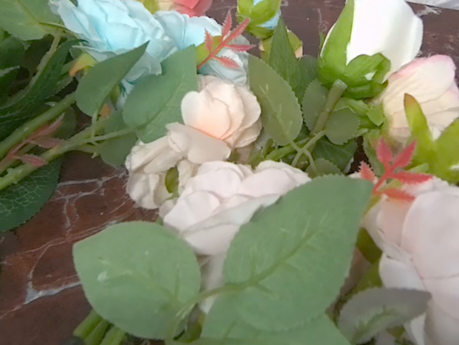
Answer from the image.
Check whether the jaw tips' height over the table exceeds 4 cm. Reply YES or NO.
YES
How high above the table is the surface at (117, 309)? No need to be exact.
6 cm
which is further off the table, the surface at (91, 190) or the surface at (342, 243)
the surface at (342, 243)
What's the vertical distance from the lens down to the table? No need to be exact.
19 cm
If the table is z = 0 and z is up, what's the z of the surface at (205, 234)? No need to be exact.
7 cm
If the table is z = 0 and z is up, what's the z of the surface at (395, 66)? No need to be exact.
6 cm
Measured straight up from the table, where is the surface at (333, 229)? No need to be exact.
10 cm
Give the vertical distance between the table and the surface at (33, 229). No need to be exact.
0 cm
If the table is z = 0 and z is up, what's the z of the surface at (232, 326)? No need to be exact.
7 cm
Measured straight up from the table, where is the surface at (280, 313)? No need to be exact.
8 cm
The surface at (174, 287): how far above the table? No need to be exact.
6 cm
